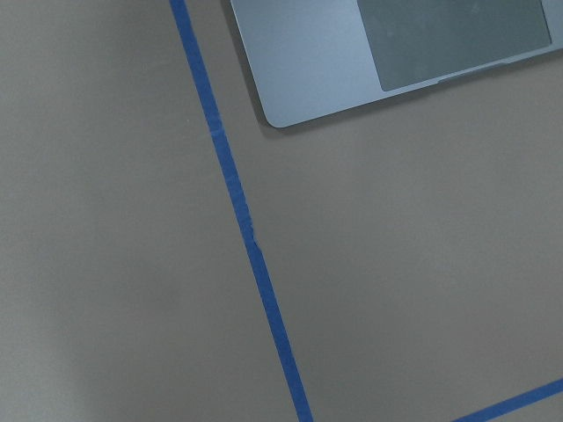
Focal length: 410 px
Input: Camera distance of pixel (x=165, y=18)?
1. 0.280 meters
2. 0.157 meters
3. 0.502 meters
Output: 1
Input: Camera distance of pixel (x=278, y=210)?
1. 0.687 meters
2. 0.292 meters
3. 0.448 meters
Output: 2
Input: Camera distance of pixel (x=251, y=406)?
1. 0.581 meters
2. 0.293 meters
3. 0.148 meters
Output: 2
Input: Camera distance of pixel (x=421, y=106)?
1. 0.164 meters
2. 0.301 meters
3. 0.550 meters
Output: 2
Input: Camera distance of pixel (x=455, y=202)?
1. 0.149 meters
2. 0.306 meters
Output: 2
Input: Camera distance of pixel (x=285, y=246)?
1. 0.595 meters
2. 0.293 meters
Output: 2
